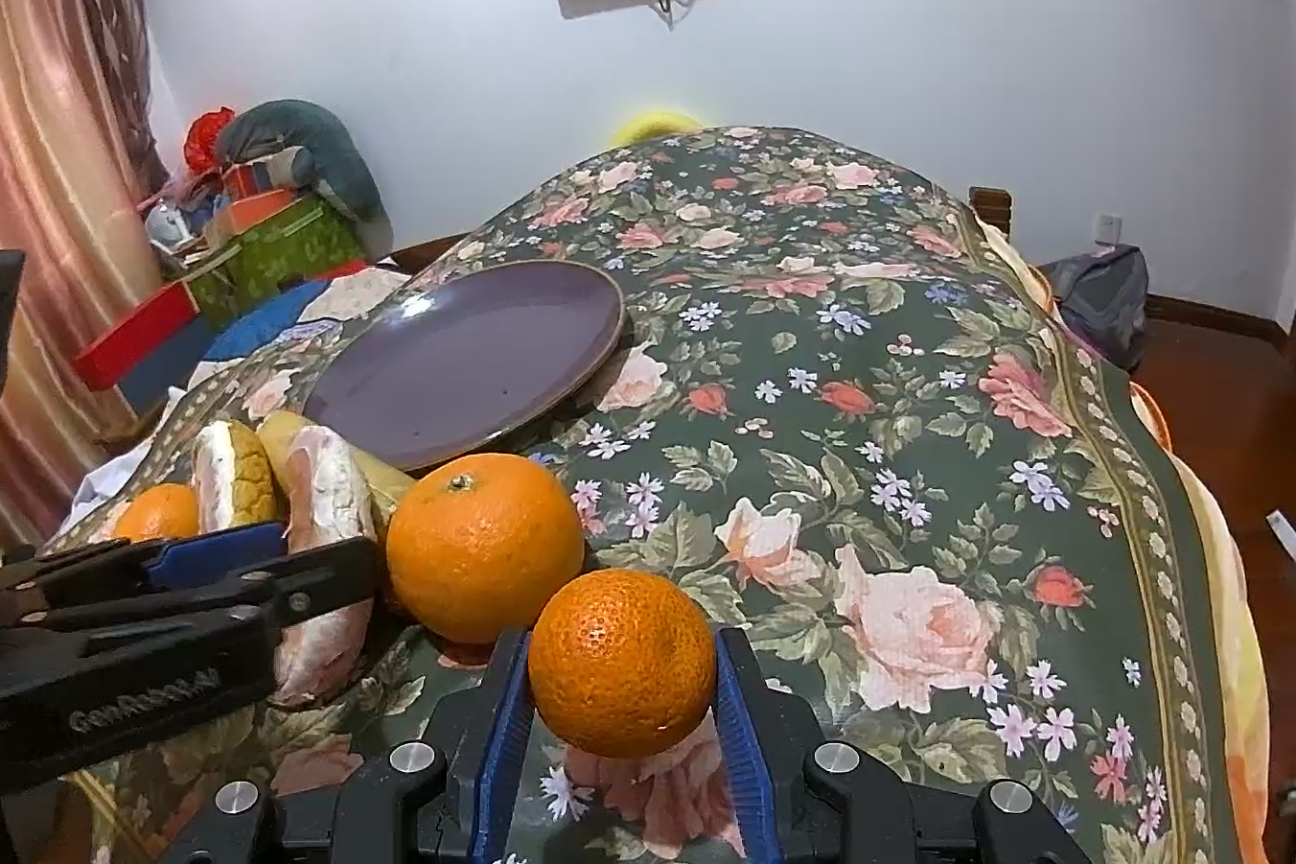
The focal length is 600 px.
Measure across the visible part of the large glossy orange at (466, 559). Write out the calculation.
Physical span ≈ 6.2 cm
Edge pixels: (404, 609), (561, 484)
Apparent span = sqrt((561 - 404)^2 + (609 - 484)^2) = 201 px
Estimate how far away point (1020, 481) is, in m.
0.193
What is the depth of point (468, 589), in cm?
16.2
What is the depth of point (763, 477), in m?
0.208
